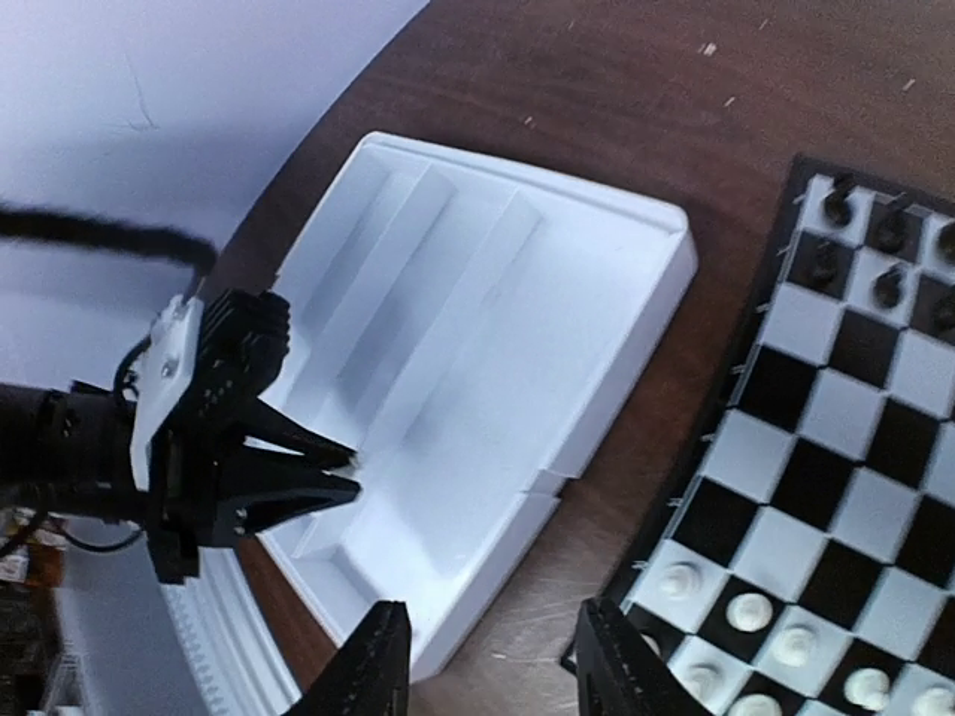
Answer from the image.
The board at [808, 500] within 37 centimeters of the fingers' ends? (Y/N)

Y

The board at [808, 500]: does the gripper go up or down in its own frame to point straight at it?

down

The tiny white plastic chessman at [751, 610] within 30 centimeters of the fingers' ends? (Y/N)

Y

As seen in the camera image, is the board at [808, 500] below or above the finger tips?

above

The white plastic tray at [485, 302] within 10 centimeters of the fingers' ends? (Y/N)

N

